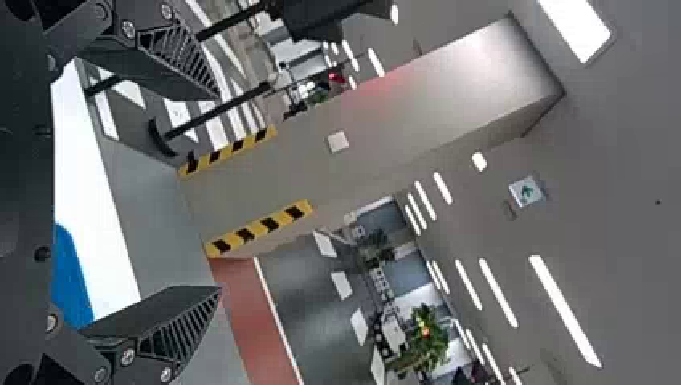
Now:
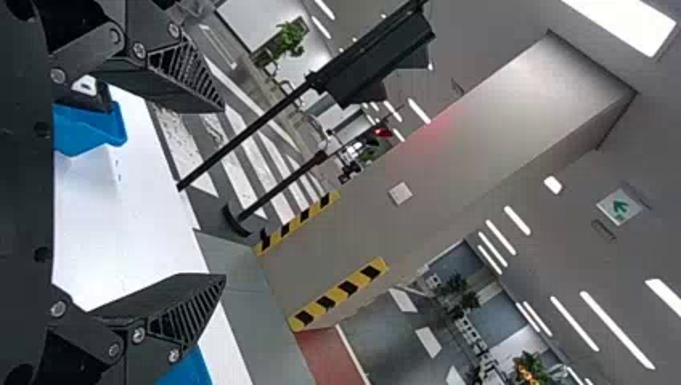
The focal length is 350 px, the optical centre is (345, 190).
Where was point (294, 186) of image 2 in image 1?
[233, 113]
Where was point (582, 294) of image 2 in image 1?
[480, 261]
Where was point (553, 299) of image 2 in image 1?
[457, 262]
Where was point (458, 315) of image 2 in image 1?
[375, 265]
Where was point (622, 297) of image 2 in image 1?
[509, 268]
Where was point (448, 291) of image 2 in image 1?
[369, 243]
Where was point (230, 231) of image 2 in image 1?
[154, 148]
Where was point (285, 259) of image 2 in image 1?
[210, 186]
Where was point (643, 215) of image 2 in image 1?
[541, 202]
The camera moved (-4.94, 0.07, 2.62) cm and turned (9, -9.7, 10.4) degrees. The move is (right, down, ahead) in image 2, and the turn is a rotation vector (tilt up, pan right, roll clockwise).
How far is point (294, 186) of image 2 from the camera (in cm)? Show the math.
Match in image 1: (233, 113)
Lens distortion: small
Without the rotation = (233, 113) rotated by (-9, 9.7, -10.4) degrees = (290, 186)
Shift in x = 290 − 294 = -4 px, too small to triangulate
Depth ≈ 538.4 cm
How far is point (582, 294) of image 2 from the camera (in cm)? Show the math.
Match in image 1: (480, 261)
Lens distortion: small
Without the rotation = (480, 261) rotated by (-9, 9.7, -10.4) degrees = (579, 294)
Shift in x = 579 − 582 = -3 px, too small to triangulate
Depth ≈ 560.4 cm
